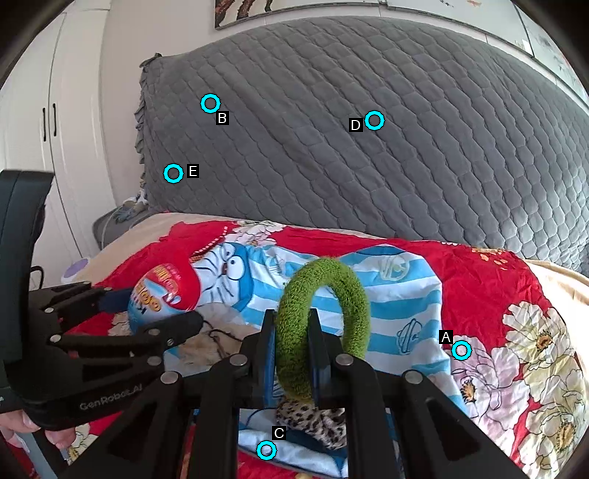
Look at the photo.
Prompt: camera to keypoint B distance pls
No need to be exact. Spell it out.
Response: four hundred sixty-eight millimetres

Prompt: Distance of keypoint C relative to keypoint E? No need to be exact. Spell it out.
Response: seven hundred three millimetres

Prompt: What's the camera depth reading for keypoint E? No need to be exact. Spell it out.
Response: five hundred eighty-six millimetres

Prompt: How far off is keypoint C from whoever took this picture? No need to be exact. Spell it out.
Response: one hundred thirteen millimetres

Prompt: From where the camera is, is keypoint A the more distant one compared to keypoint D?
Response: no

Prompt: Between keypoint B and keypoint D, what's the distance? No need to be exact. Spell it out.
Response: four hundred eleven millimetres

